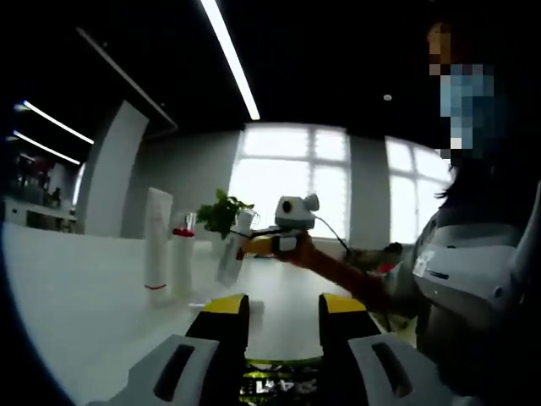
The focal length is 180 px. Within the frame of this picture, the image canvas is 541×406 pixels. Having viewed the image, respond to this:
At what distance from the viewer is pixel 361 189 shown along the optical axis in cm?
238.4

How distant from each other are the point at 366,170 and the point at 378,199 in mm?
464

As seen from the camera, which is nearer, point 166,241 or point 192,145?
point 166,241

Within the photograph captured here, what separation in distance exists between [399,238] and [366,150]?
1419 millimetres

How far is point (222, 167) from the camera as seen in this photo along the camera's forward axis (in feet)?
8.391

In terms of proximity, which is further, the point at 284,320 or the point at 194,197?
the point at 194,197

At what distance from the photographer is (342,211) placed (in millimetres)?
2393

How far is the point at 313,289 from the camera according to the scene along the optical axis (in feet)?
1.500

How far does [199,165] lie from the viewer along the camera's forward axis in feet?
8.531

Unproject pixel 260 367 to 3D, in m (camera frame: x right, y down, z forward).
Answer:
(-0.019, 0.154, 0.130)

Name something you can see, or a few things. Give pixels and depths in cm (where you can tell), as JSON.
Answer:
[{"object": "clear-capped white bottle", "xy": [231, 254]}, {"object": "red collar", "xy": [183, 232], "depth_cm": 30.1}, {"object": "white bench", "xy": [76, 304]}, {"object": "tall white tube", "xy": [159, 245], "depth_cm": 23.2}]

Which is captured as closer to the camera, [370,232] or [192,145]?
[370,232]

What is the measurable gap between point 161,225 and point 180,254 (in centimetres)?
7.7

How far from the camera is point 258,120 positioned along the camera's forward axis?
8.907 ft

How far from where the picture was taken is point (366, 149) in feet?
8.067

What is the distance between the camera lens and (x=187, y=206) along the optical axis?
8.200 feet

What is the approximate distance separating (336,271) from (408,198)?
8.806ft

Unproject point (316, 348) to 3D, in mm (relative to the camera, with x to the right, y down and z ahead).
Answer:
(46, 167, 174)
